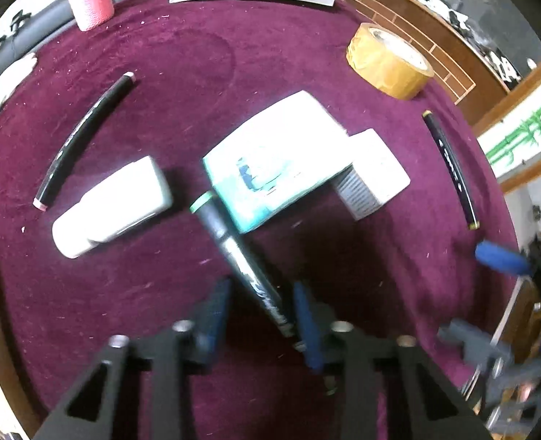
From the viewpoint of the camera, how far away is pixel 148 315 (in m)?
0.11

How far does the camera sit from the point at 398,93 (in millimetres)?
198

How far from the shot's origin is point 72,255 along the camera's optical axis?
0.10 metres

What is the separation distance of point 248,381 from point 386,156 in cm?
16.6

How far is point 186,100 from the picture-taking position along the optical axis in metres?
0.16

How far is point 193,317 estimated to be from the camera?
80 mm

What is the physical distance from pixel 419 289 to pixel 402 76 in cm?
21.5

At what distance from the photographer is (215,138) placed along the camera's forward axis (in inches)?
5.97

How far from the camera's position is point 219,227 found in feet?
0.39

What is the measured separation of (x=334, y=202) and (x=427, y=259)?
0.10 metres

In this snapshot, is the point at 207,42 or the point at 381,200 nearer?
the point at 381,200

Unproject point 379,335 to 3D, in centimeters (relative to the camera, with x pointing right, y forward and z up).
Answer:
(7.8, 12.8, -8.1)

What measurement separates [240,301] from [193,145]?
11.1cm

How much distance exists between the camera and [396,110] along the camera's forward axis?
19.9 cm

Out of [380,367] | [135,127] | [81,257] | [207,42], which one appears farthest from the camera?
[207,42]

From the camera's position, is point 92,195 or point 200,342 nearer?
point 200,342

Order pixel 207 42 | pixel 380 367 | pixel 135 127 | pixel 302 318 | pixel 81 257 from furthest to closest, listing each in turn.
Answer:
pixel 207 42, pixel 135 127, pixel 81 257, pixel 302 318, pixel 380 367

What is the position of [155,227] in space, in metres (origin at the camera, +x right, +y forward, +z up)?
(-0.072, 0.128, -0.004)

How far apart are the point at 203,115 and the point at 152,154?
50 millimetres

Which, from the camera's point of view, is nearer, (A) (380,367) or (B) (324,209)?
(A) (380,367)

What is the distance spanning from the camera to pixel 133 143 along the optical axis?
141 mm

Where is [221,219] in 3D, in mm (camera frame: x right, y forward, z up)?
(-27, 120, 0)

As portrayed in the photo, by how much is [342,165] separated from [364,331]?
108 mm
